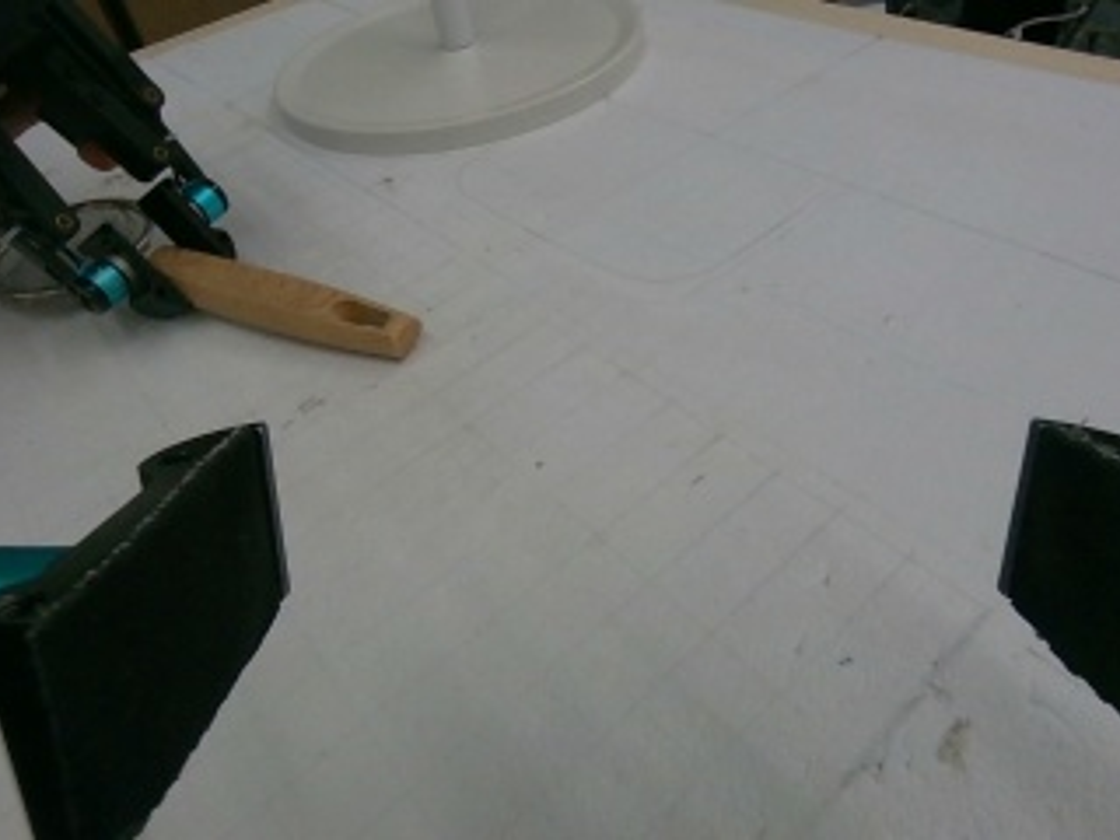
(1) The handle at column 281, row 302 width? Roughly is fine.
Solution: Just about 2 centimeters.
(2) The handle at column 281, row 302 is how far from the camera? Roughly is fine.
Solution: Roughly 27 centimeters from the viewpoint.
